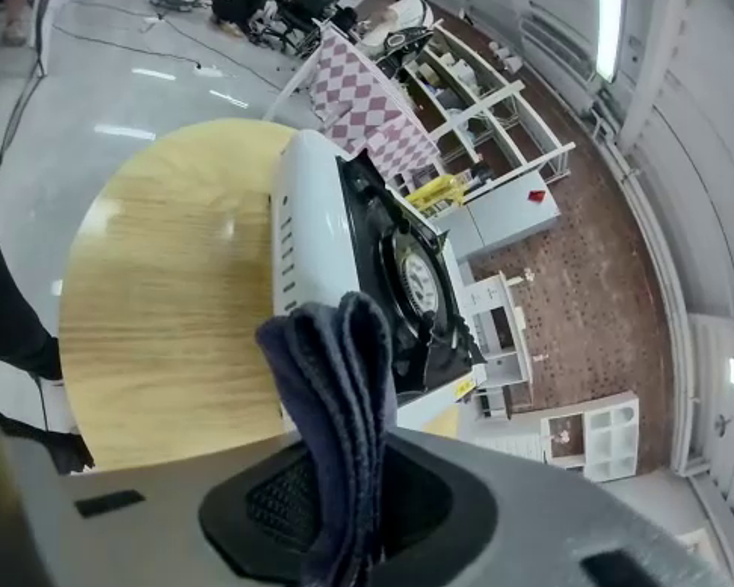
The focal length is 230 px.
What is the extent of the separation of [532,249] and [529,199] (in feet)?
2.43

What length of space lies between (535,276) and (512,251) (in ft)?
1.39

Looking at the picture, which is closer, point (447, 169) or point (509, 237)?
point (509, 237)

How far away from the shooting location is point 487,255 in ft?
9.31

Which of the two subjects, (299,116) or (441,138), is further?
(441,138)

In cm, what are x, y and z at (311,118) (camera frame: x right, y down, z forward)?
(-51.1, -173.4, 192.3)

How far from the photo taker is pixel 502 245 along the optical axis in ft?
8.22

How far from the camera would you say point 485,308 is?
7.832 feet

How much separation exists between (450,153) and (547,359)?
304.9cm

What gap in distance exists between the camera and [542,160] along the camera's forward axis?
72.23 inches

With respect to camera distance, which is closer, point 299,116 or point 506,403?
point 299,116

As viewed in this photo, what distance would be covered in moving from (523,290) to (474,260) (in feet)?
2.40

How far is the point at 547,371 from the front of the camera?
234.7 cm

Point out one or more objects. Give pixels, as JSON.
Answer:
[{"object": "dark blue cloth", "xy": [336, 381]}, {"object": "round wooden table", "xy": [160, 319]}, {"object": "stove", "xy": [373, 257]}]

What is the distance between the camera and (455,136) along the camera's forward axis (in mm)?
2892

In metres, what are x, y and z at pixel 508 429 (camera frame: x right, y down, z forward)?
(1.672, 1.540, 2.167)

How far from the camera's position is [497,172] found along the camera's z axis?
264.0 centimetres

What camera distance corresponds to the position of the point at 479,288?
241.8 centimetres
